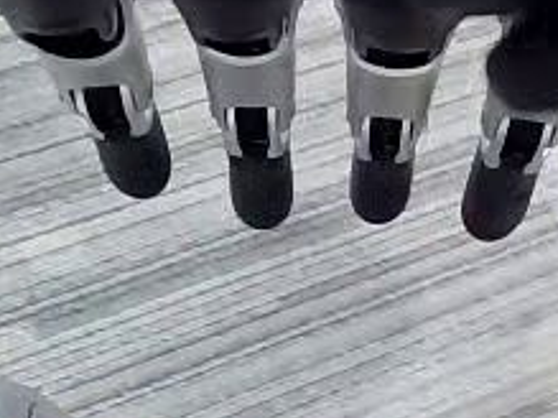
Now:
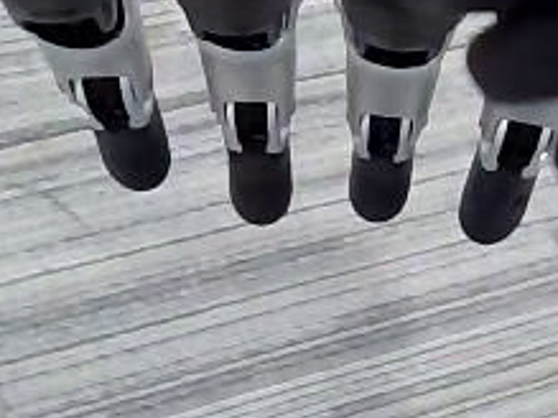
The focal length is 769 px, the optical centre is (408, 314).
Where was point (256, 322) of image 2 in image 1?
[190, 214]
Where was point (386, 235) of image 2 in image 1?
[323, 117]
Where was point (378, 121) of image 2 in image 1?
on the gripper
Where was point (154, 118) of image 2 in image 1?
on the gripper
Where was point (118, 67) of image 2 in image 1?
on the gripper
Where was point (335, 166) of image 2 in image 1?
hidden
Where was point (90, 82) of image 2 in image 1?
on the gripper
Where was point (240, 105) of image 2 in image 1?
on the gripper
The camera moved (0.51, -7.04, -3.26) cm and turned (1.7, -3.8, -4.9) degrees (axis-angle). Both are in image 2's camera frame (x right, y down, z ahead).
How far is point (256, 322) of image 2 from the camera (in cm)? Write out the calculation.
Match in image 1: (190, 214)
Lens distortion: small
Without the rotation = (190, 214) rotated by (-1.7, 3.8, 4.9) degrees = (253, 223)
Parallax in y = 223 - 322 = -99 px
Pixels from centre = 223 - 314 = -91 px
Depth = (focal length * move down - pixels from centre * move ahead) / parallax = (769 * (-7.04) - (-91) * (-3.26)) / (-99) = (-5413.76 - 296.66) / (-99) = -5710.42 / (-99) = 57.7 cm
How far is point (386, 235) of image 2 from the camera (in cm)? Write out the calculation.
Match in image 1: (323, 117)
Lens distortion: small
Without the rotation = (323, 117) rotated by (-1.7, 3.8, 4.9) degrees = (391, 138)
Parallax in y = 138 - 235 = -97 px
Pixels from centre = 138 - 314 = -176 px
Depth = (focal length * move down - pixels from centre * move ahead) / parallax = (769 * (-7.04) - (-176) * (-3.26)) / (-97) = (-5413.76 - 573.76) / (-97) = -5987.52 / (-97) = 61.7 cm
